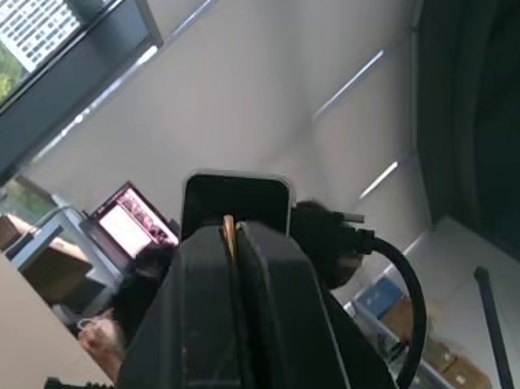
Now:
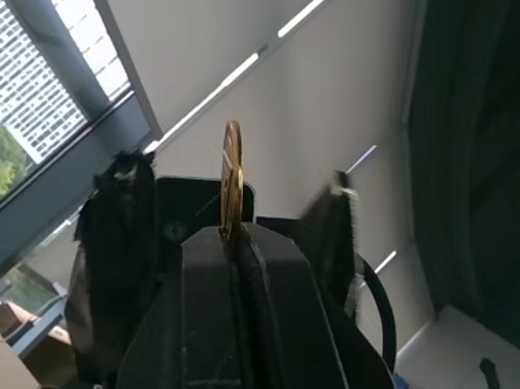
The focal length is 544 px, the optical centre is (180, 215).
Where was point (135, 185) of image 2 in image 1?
moved
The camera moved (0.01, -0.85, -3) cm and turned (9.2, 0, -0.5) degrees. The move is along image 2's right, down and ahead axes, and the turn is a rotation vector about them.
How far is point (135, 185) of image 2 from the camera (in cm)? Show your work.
In image 1: it moved, so can't triangulate
Estimated depth ≈ 14.4 cm
